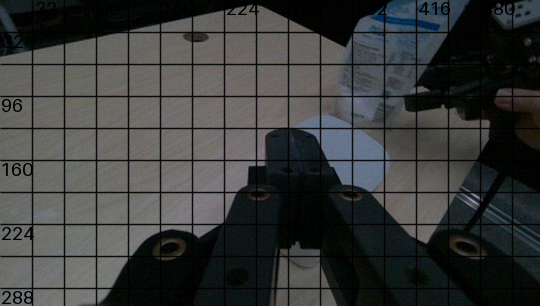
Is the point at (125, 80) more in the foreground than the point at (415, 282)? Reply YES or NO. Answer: NO
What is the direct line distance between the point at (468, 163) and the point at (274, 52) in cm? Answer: 37.8 cm
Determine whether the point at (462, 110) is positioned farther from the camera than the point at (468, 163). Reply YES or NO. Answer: NO
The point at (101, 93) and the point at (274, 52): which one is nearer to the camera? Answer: the point at (101, 93)
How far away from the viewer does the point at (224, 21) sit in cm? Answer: 61.6 cm
